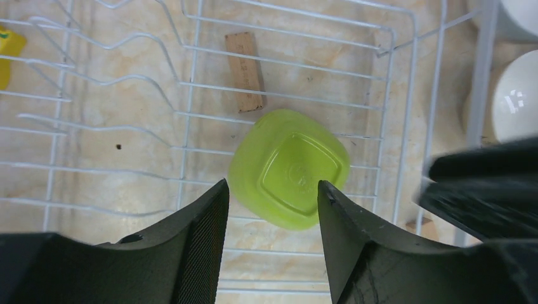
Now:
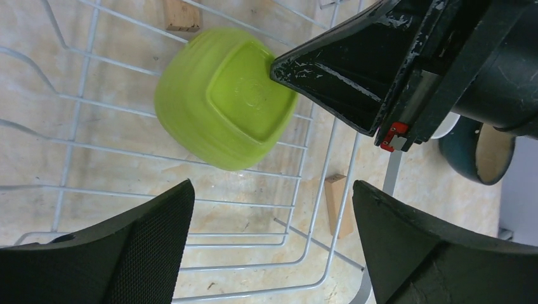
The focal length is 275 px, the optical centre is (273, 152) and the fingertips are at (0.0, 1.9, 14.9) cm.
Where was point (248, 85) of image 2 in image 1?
[294, 169]
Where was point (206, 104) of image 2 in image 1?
[259, 192]
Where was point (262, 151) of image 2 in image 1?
[311, 223]
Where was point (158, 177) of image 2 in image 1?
[242, 230]
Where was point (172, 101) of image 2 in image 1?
[238, 184]
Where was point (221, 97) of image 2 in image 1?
[272, 183]
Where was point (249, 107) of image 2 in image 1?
[296, 187]
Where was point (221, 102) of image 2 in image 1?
[271, 188]
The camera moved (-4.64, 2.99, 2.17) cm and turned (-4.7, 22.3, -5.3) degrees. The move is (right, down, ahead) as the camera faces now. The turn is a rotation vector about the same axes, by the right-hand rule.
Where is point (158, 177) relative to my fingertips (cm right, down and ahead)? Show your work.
In image 1: (242, 230)
Lens distortion: small
With the camera's turn undone = (242, 230) rotated by (4.7, -22.3, 5.3) degrees = (117, 206)
Shift in x = 117 − 158 = -41 px
Pixels from centre = 117 − 273 = -156 px
Depth = (focal length × move right − pixels from centre × move ahead) / shift = (275 × (-4.64) − (-156) × 2.17) / (-41) = (-1276 − (-338.52)) / (-41) = -937.48 / (-41) = 22.9 cm
Right of the camera = (x − centre x) × depth / focal length = (158 − 273) × 22.9 / 275 = -9.6 cm
Down from the camera = (y − centre y) × depth / focal length = (177 − 152) × 22.9 / 275 = 2.1 cm
Offset = (right, down, depth) − fingertips = (-9.6, 2.1, 22.9) − (0.0, 1.9, 14.9) = (-9.6, 0.2, 8.0) cm
Between the fingers? no
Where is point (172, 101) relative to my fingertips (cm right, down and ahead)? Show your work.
In image 1: (238, 184)
Lens distortion: small
With the camera's turn undone = (238, 184) rotated by (4.7, -22.3, 5.3) degrees = (116, 155)
Shift in x = 116 − 172 = -56 px
Pixels from centre = 116 − 273 = -157 px
Depth = (focal length × move right − pixels from centre × move ahead) / shift = (275 × (-4.64) − (-157) × 2.17) / (-56) = (-1276 − (-340.69)) / (-56) = -935.31 / (-56) = 16.7 cm
Right of the camera = (x − centre x) × depth / focal length = (172 − 273) × 16.7 / 275 = -6.1 cm
Down from the camera = (y − centre y) × depth / focal length = (101 − 152) × 16.7 / 275 = -3.1 cm
Offset = (right, down, depth) − fingertips = (-6.1, -3.1, 16.7) − (0.0, 1.9, 14.9) = (-6.1, -5.0, 1.8) cm
Between the fingers? no
